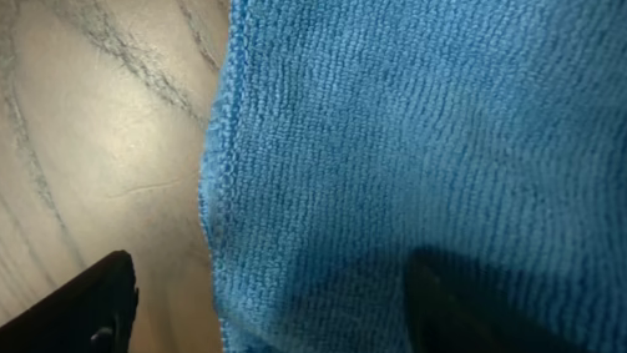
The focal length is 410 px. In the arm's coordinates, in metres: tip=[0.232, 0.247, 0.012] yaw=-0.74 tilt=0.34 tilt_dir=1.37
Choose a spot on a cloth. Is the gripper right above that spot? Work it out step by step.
Cloth: pixel (438, 121)
Going straight down, the gripper lands at: (273, 253)
Gap right in the image: about 0.040 m
Gap up in the image: about 0.038 m
Image right, in the arm's axes = (cos(yaw), sin(yaw)) = (cos(-0.74), sin(-0.74)) = (0.738, -0.674)
Image up, in the arm's axes = (-sin(yaw), cos(yaw)) = (0.674, 0.738)
Move = gap right * image right + gap up * image up = 0.040 * (0.738, -0.674) + 0.038 * (0.674, 0.738) = (0.055, 0.001) m
New position = tip + move = (0.232, 0.247) + (0.055, 0.001) = (0.287, 0.248) m
Distance to move = sqrt(0.055^2 + 0.001^2) = 0.055 m
Lined up (within 0.02 m)? 0.055 >= 0.02, so no
